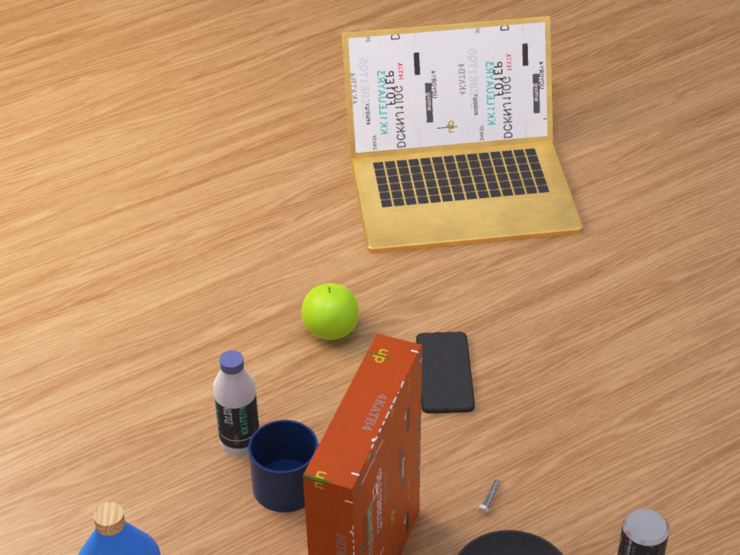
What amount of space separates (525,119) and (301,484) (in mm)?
821

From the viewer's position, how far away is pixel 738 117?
2481 millimetres

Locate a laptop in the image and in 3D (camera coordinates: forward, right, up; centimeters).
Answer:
[455, 134], at (239.8, 13.7, 23.0)

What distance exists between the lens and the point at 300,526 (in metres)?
1.867

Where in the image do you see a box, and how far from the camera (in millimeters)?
(369, 459), 1566 millimeters

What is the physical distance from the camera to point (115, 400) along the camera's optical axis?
2.029m

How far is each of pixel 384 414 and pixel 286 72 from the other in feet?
3.691

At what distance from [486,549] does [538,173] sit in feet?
2.459

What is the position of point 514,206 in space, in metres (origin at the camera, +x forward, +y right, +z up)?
(2.301, 0.223, 0.110)

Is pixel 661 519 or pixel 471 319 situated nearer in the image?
pixel 661 519

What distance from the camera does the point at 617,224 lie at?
89.93 inches

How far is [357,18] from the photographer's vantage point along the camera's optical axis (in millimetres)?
2716

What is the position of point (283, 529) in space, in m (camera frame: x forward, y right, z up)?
(1.865, -0.108, -0.315)

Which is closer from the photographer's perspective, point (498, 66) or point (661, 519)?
point (661, 519)

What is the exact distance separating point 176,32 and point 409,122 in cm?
54.7

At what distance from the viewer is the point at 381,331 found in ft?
6.958

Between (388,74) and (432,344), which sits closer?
(432,344)

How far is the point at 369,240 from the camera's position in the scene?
2.246 metres

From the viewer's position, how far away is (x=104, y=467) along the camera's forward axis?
1.942m
